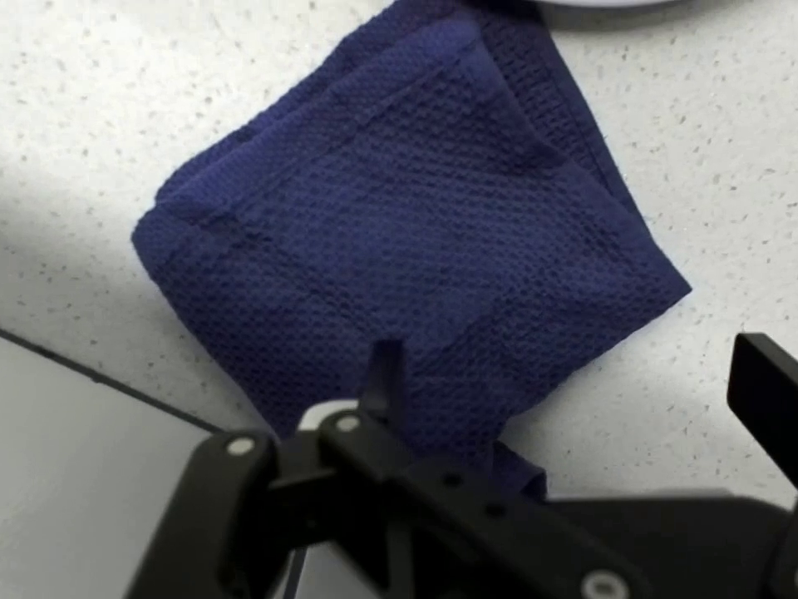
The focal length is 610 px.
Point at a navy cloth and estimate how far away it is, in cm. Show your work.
Location: (409, 213)
Edges: (259, 409), (602, 141)
Apparent size = √((602 - 259)² + (409 - 141)²) = 435 px
Physical size ≈ 18.6 cm
Depth = focal length × physical size / apparent size = 610 × 18.6 / 435 = 26.1 cm
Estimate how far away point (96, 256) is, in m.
0.270
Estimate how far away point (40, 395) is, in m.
0.268
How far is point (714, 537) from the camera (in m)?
0.085
